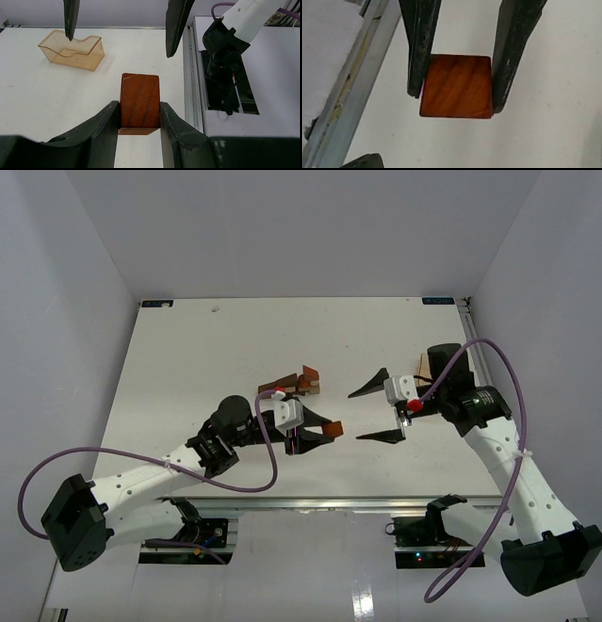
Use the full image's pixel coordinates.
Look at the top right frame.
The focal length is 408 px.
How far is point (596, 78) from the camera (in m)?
0.553
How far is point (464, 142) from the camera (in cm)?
45.0
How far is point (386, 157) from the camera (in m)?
0.414
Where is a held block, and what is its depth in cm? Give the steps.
Position in the image: (458, 86)
Edge pixels: (423, 85), (490, 87)
Span in the image = √((490 - 423)² + (87 - 85)²) = 67 px
Real span ≈ 2.9 cm
Depth = focal length × real span / span in the image = 408 × 2.9 / 67 = 17.7 cm
